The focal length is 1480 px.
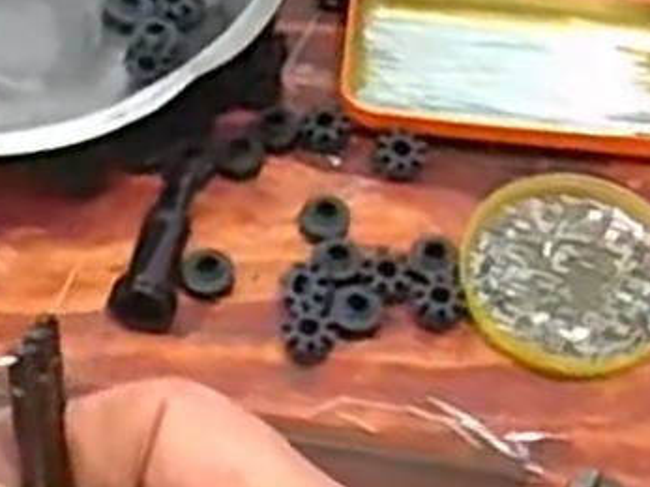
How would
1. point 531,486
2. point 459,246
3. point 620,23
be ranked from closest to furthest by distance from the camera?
point 531,486
point 459,246
point 620,23

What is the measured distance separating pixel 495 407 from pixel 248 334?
0.094 metres

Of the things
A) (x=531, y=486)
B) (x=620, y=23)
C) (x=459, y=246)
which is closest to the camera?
(x=531, y=486)

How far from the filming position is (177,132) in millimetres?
591

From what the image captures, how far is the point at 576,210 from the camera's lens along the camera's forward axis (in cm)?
57.7

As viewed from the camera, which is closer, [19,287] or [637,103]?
[19,287]

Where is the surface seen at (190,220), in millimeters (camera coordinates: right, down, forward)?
(-51, -9, 564)

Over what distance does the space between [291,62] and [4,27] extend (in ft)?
0.392

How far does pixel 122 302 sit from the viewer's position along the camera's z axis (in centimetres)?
52.7

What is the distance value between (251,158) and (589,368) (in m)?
0.155

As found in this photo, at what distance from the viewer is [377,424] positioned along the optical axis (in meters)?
0.519

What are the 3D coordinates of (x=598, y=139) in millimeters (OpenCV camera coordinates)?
(110, -42, 595)

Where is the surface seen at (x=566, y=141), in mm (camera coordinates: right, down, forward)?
(97, -41, 596)

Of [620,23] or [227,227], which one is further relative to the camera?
[620,23]

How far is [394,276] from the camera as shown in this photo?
54.7 cm

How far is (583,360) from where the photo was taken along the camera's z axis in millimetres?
535

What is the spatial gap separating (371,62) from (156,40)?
8.9cm

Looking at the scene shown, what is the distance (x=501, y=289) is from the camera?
0.549 metres

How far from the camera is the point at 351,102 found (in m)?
0.595

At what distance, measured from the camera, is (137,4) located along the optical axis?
62.1cm

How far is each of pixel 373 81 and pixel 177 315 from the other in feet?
0.443

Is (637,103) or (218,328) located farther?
(637,103)

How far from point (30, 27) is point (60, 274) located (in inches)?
4.83
